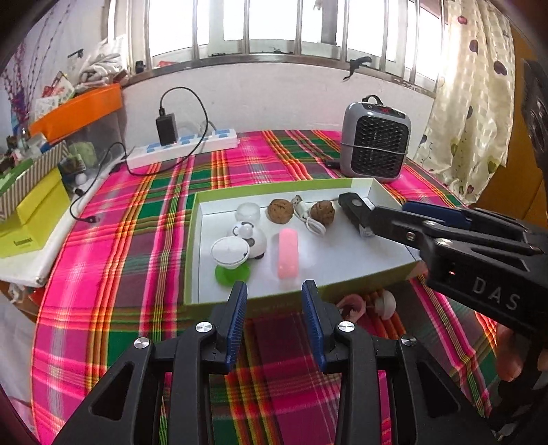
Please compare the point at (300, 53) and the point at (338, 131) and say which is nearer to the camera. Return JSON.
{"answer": "point at (300, 53)"}
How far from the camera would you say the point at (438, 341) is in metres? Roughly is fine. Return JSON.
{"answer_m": 0.13}
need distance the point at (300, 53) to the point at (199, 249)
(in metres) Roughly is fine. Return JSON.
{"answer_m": 0.57}
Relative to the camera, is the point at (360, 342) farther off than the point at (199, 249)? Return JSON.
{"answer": false}
